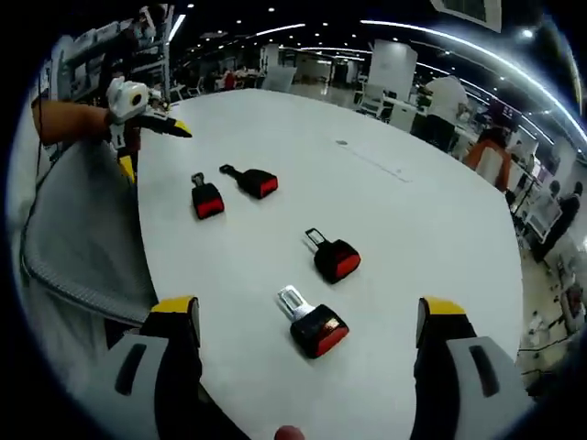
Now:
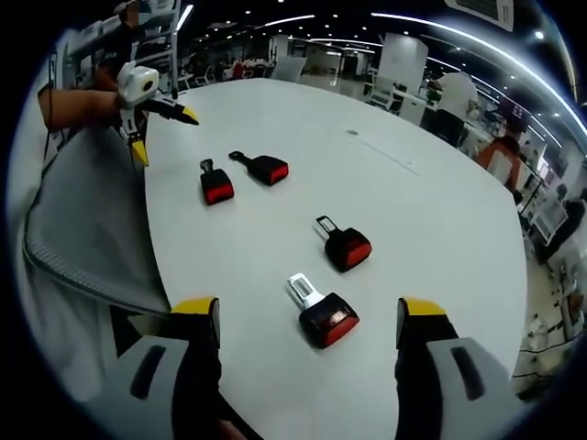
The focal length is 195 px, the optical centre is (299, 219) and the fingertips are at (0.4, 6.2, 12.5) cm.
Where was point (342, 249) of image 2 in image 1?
[331, 261]
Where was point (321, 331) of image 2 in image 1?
[312, 342]
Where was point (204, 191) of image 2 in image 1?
[196, 205]
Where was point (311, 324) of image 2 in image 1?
[302, 335]
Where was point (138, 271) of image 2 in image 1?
[132, 287]
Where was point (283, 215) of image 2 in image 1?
[273, 228]
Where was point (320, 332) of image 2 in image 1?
[311, 342]
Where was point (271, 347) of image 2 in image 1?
[263, 360]
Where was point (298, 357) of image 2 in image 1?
[290, 367]
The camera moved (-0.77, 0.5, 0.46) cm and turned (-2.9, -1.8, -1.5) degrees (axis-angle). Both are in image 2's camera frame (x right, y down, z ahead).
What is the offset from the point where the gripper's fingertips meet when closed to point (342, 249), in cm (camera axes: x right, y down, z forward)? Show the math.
Match in image 1: (331, 261)
Lens distortion: small
Without the rotation = (331, 261) rotated by (2.9, 1.8, 1.5) degrees = (336, 252)
Parallax in x = 336 - 342 = -6 px, too small to triangulate
Depth ≈ 24.6 cm
Right of the camera ≈ 5.6 cm
Down from the camera ≈ 3.9 cm
Offset = (right, down, depth) - fingertips = (5.6, 3.9, 24.6) - (0.4, 6.2, 12.5) = (5.2, -2.3, 12.1) cm
Between the fingers? no
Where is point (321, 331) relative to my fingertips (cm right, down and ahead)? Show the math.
Match in image 1: (312, 342)
Lens distortion: too large to triangulate
Depth ≈ 17.5 cm
Right of the camera ≈ 2.2 cm
Down from the camera ≈ 11.5 cm
Offset = (right, down, depth) - fingertips = (2.2, 11.5, 17.5) - (0.4, 6.2, 12.5) = (1.8, 5.3, 5.0) cm
Between the fingers? no
